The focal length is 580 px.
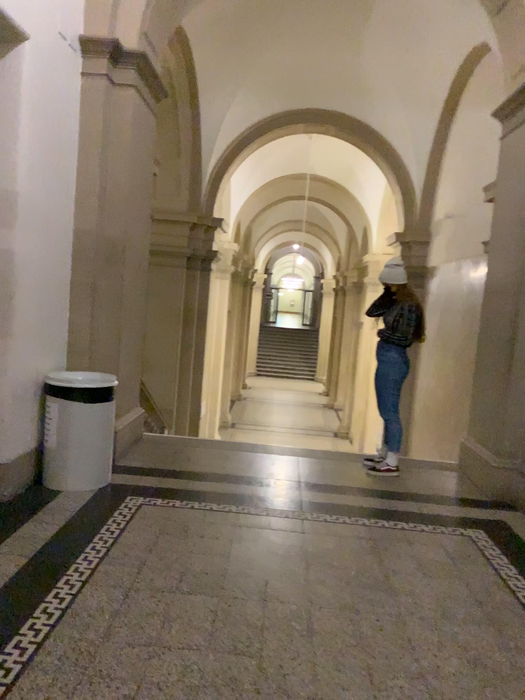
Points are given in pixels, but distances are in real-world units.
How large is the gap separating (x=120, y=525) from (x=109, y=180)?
8.10 ft

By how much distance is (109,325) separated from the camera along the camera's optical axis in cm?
438

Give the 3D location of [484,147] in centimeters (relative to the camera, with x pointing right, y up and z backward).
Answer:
(187, 164, -487)

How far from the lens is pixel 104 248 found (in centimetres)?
428

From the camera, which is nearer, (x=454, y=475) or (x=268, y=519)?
(x=268, y=519)

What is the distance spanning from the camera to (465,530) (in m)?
3.55

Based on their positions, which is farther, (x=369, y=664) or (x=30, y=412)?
(x=30, y=412)

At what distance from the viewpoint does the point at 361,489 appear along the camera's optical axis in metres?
4.18

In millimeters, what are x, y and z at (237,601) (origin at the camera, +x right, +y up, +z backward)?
(-102, -1125, -2510)

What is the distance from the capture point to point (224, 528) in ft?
10.8

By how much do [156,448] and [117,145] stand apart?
7.84 ft

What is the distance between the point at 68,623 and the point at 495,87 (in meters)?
4.84

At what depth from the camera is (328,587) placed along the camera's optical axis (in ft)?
8.84

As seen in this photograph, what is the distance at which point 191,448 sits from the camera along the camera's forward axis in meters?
4.85

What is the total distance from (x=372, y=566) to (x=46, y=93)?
3.37 m

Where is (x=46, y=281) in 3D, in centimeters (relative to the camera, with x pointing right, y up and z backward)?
(-142, 40, -382)

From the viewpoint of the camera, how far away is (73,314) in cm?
420

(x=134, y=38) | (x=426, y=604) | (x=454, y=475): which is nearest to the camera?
(x=426, y=604)

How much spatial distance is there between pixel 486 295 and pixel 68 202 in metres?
3.26

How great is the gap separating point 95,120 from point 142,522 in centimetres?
279

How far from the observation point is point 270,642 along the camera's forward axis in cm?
224

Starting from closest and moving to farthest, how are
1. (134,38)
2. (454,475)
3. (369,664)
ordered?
(369,664), (134,38), (454,475)
